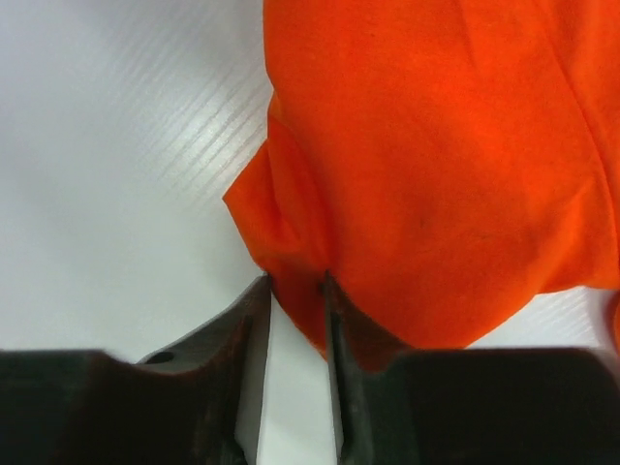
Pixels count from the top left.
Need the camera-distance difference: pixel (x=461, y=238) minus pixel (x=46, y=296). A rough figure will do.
-1 in
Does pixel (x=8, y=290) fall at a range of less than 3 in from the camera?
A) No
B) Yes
A) No
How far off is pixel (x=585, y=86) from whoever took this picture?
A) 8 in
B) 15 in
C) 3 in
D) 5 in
D) 5 in
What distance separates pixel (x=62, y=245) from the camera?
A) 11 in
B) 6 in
B) 6 in
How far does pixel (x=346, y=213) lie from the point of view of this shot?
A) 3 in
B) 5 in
B) 5 in
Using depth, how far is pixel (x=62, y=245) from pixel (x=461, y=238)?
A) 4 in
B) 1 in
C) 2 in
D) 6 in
D) 6 in
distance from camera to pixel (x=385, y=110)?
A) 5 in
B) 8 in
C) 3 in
A) 5 in
